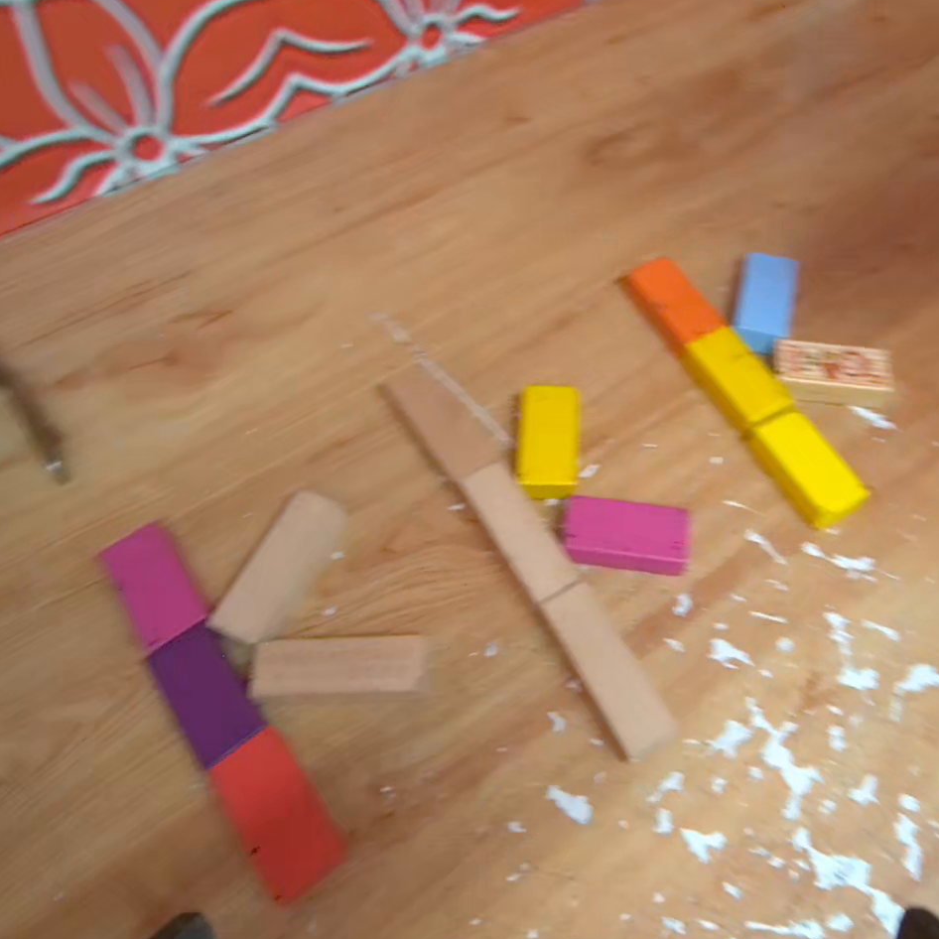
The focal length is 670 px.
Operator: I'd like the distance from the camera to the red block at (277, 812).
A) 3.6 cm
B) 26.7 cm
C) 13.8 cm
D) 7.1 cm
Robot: B
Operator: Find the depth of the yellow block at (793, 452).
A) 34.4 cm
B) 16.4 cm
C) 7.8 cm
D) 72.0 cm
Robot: A
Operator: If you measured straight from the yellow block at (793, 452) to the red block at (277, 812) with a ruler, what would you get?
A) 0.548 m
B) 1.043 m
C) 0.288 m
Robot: C
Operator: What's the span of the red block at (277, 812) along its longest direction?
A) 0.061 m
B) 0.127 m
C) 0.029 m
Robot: A
